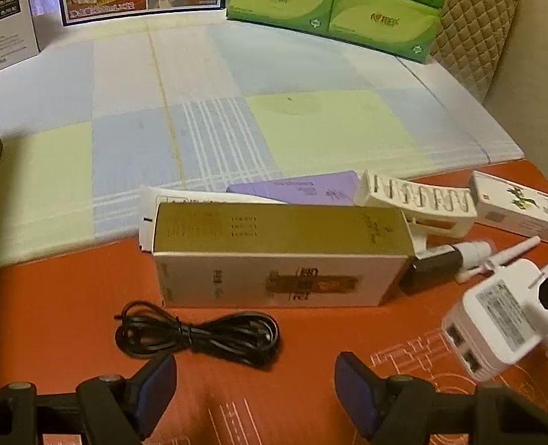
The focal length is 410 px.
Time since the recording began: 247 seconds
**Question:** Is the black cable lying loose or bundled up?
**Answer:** It is folded into a bundle and fastened around the middle.

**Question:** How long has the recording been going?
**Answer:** 247 seconds

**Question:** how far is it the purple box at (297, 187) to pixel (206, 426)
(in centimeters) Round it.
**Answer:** approximately 17 centimetres

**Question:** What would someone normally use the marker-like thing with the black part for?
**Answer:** Writing or drawing

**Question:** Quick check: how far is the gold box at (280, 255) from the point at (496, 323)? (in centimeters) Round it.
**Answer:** approximately 14 centimetres

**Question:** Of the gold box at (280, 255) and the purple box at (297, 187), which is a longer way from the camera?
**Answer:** the purple box

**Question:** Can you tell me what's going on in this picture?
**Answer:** A black gripper is held over a table with a red-orange surface and a checked cloth, where various boxes and small items are laid out.

